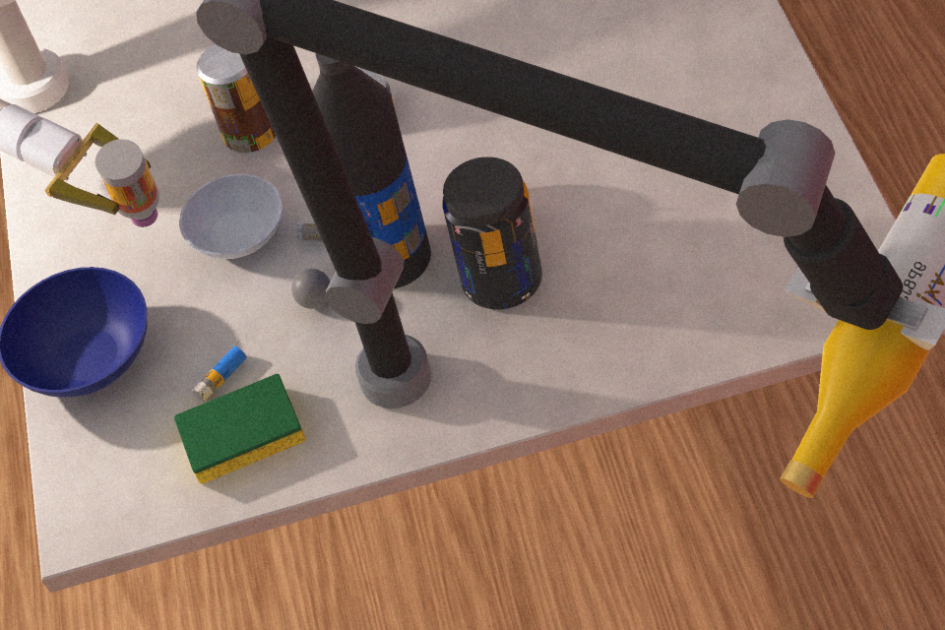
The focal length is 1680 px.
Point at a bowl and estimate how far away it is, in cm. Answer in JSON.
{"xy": [230, 216], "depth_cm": 187.9}
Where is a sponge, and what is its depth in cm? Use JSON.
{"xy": [239, 428], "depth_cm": 167.7}
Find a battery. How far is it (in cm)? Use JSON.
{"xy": [219, 373], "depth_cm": 173.5}
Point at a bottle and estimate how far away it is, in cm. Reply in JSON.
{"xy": [883, 350], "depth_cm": 133.0}
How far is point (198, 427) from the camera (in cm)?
168.5
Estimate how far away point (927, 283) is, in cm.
134.2
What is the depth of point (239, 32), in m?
1.296
